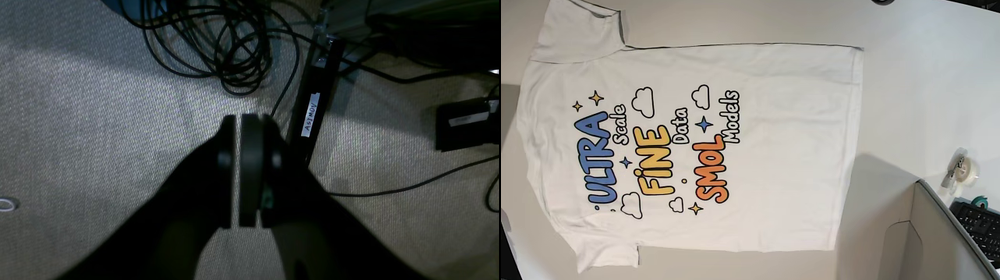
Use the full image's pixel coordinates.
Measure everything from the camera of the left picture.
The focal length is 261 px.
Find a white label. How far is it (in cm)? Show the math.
Location: (314, 107)
Edge pixels: (305, 136), (316, 93)
Span in pixels = √((316 - 305)² + (136 - 93)²) = 44 px
True span ≈ 11.3 cm
Depth = focal length · true span / span in pixels = 261 · 11.3 / 44 = 67.0 cm
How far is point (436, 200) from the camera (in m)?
0.825
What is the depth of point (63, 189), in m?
0.810
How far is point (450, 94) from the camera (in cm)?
71.0
